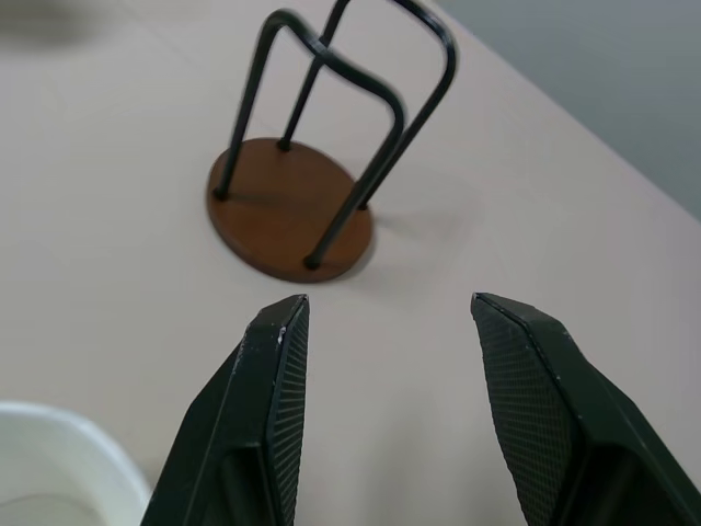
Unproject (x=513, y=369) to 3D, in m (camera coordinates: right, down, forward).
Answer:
(0.031, 0.020, 0.079)

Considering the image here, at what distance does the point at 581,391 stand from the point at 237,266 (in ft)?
0.596

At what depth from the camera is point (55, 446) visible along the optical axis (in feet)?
0.349

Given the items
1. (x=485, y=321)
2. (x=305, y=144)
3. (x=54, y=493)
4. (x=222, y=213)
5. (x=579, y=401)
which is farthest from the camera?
(x=305, y=144)

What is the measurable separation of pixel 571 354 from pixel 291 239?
0.182 metres

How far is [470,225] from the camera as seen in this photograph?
1.039 feet

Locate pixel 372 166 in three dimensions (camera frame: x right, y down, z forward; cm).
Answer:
(1.2, -4.2, 18.8)

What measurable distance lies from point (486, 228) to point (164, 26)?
10.49 inches

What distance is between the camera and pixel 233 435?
0.197ft

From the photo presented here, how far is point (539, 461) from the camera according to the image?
6.9 centimetres

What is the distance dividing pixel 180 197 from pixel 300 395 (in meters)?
0.174

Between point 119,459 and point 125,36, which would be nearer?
point 119,459

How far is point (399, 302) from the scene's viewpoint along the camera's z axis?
0.250 metres

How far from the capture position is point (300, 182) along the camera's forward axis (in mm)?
261

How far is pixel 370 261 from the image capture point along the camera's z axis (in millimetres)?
259

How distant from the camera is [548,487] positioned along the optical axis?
0.218 feet

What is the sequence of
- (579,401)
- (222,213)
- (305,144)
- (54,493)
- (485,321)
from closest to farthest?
1. (579,401)
2. (485,321)
3. (54,493)
4. (222,213)
5. (305,144)

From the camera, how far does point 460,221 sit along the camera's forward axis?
0.313m

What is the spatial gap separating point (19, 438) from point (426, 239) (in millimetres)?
235

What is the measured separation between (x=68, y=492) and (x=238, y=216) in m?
0.138

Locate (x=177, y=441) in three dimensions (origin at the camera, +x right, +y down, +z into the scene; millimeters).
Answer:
(-24, 26, 62)

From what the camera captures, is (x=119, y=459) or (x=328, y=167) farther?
(x=328, y=167)

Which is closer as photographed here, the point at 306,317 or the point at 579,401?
the point at 579,401
